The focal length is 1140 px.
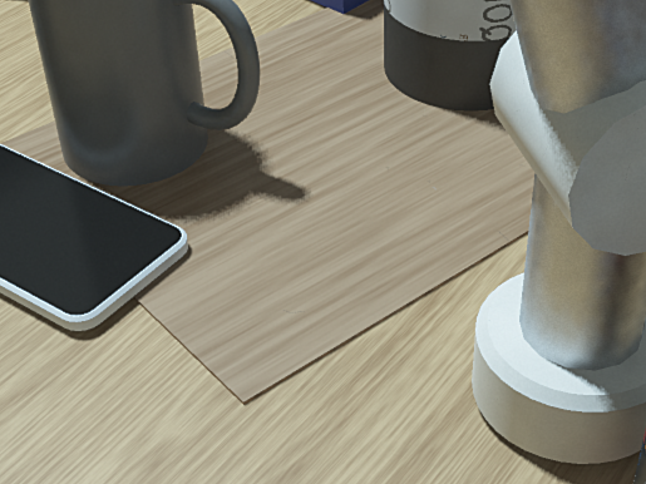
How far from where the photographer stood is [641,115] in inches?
12.20

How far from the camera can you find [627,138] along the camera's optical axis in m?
0.314

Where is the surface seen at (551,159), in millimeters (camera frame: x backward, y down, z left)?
(-330, -24, -66)

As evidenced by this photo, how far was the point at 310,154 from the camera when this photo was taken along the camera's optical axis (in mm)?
549

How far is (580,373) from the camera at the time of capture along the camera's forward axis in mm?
388

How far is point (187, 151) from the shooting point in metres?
0.539

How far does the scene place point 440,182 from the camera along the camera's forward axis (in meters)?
0.529

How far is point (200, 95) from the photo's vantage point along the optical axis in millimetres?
538

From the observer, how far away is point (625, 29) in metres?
0.302

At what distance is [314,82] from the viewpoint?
23.57 inches

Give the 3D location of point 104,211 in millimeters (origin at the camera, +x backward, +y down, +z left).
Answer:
(-507, -14, 96)

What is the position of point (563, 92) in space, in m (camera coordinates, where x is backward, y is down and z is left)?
(-0.320, -0.042, -0.068)
